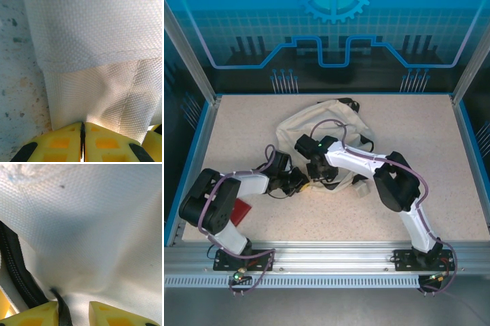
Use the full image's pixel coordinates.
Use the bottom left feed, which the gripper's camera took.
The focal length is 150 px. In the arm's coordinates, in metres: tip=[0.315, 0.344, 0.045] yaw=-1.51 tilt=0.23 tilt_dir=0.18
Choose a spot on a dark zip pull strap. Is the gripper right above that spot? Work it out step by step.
Dark zip pull strap: pixel (63, 314)
Going straight down, the gripper lands at: (74, 297)
Error right in the picture ≈ -0.006 m
Error up in the picture ≈ -0.001 m
Picture right, in the arm's axes = (cos(yaw), sin(yaw)) = (cos(-1.51), sin(-1.51)) = (0.061, -0.998)
Picture up, in the arm's axes = (-sin(yaw), cos(yaw)) = (0.998, 0.061)
Move = error right · picture right + error up · picture up = -0.006 · (0.061, -0.998) + (-0.001) · (0.998, 0.061) = (-0.001, 0.006) m
Target = tip + move = (0.315, 0.344) + (-0.001, 0.006) = (0.314, 0.350) m
Length of the move = √((-0.001)² + 0.006²) = 0.006 m
Lined up (within 0.02 m)? 0.006 < 0.02, so yes
